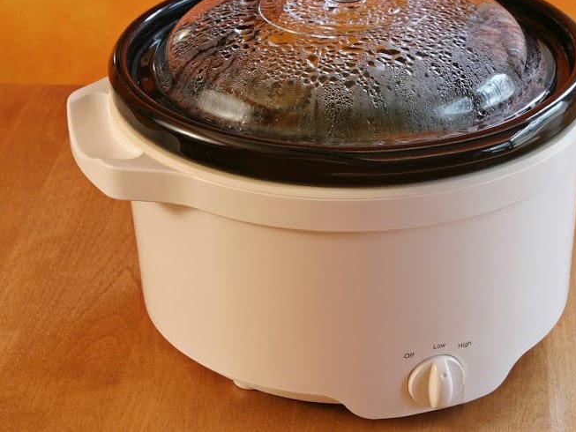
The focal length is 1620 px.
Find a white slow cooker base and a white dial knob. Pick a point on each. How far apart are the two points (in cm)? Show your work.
White slow cooker base: pixel (350, 261), depth ≈ 97.1 cm
White dial knob: pixel (437, 382), depth ≈ 101.9 cm
Gap in the image plane ≈ 9.5 cm
Depth gap = 101.9 − 97.1 = 4.8 cm
Straight-line distance = √(gap in the image plane² + depth gap²) = √(9.5² + 4.8²) = 10.6 cm
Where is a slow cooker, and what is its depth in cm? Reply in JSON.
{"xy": [350, 175], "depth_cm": 93.8}
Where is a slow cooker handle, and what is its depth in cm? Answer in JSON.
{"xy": [113, 150], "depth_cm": 101.7}
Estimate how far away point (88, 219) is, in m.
1.285
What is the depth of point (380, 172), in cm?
93.7
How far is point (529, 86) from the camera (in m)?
1.056
